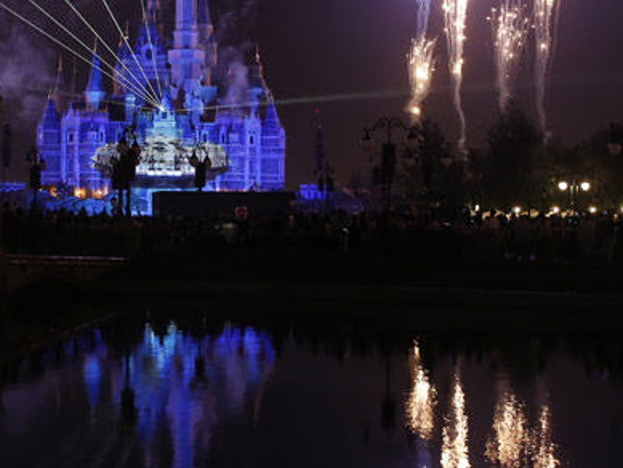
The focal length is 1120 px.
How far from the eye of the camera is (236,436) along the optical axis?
13004 mm

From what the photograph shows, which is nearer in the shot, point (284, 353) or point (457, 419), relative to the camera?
point (457, 419)

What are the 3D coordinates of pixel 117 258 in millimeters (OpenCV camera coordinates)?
(-6353, 820, 36243)

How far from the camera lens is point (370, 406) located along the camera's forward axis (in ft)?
50.4

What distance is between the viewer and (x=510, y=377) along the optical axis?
18125 mm

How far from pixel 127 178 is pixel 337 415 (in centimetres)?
2798

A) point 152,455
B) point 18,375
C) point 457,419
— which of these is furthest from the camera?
point 18,375

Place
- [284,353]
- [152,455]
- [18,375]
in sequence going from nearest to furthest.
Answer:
1. [152,455]
2. [18,375]
3. [284,353]

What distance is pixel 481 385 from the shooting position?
678 inches

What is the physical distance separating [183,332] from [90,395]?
9.16 metres

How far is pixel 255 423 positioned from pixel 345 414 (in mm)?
1397

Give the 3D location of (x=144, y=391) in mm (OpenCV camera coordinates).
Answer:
(-2440, 2318, 16240)

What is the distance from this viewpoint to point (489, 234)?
34.9 m

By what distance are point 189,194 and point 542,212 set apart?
27.8 metres

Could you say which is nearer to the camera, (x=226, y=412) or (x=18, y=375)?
(x=226, y=412)

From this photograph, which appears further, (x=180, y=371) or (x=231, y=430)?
(x=180, y=371)

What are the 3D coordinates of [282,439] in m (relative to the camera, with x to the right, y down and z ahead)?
(-0.34, 2.37, 12.89)

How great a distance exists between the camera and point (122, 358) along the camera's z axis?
20.2m

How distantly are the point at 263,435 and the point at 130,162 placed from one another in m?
29.8

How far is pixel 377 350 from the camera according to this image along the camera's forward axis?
21.4 metres

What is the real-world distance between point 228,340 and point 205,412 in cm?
863

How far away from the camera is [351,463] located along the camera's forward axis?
38.5ft

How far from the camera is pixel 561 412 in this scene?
591 inches
